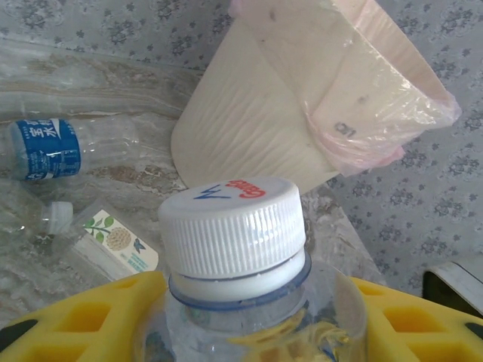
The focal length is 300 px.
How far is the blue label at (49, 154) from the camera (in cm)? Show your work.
Physical size ≈ 5.9 cm
Endpoints: (45, 120), (53, 177)
Size in pixels = sqrt((53 - 45)^2 + (177 - 120)^2) = 58 px
Distance from the camera = focal length * physical size / size in pixels = 300 * 5.9 / 58 = 30.5 cm
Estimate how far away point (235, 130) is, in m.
0.340
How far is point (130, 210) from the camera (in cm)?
36.7
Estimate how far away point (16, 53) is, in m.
0.385
